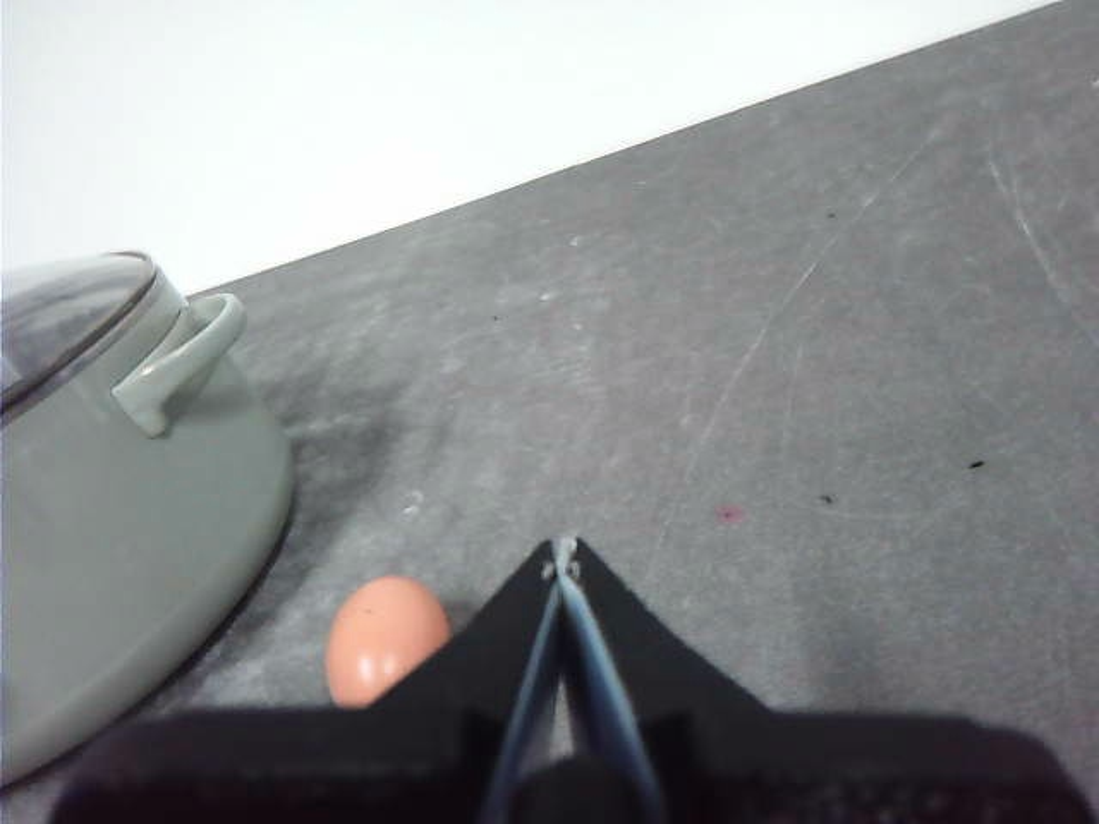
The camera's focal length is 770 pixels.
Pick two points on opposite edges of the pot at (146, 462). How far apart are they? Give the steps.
True span ≈ 19.7 cm
Opposite edges: (146, 256), (146, 692)
Span in the image = 692 − 256 = 436 px
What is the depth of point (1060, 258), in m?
0.36
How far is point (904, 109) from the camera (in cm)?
56.7
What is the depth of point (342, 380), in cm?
52.7
